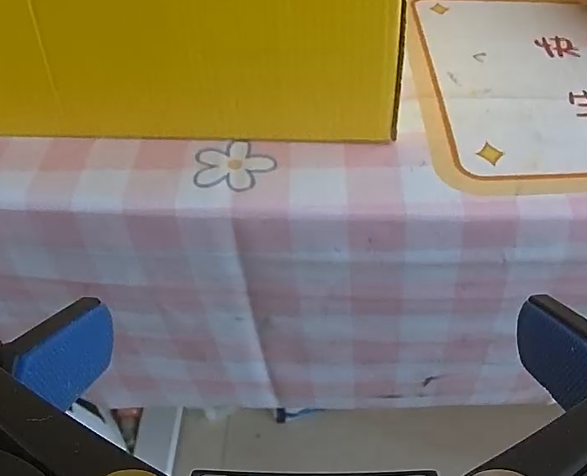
[request] Based on this photo, what's the distance between point (516,192) and point (561,2)? (Unit: centimeters) Round it. Digits only.
[reply] 22
[request] Is point (561,2) nearer to the point the photo was taken from than point (393,274)? True or false?
[reply] False
[request] Say the depth of point (5,248). (Unit: centimeters) Round it. Digits only.
[reply] 31
[request] From where this photo was taken, how far away is point (420,461)? (Unit: centimeters) Round it. Digits only.
[reply] 91
[request] Tell me how far it is between point (452,99) and point (420,461). (Unit: centimeters) Round it. Digits only.
[reply] 73
[request] what is the distance from camera to point (118,349) minus the distance to point (516,192)
(Unit: centimeters) Round it. Digits only.
[reply] 9
[request] Looking at this photo, what's the depth of point (452,99)? (Unit: centimeters) Round it. Digits only.
[reply] 33
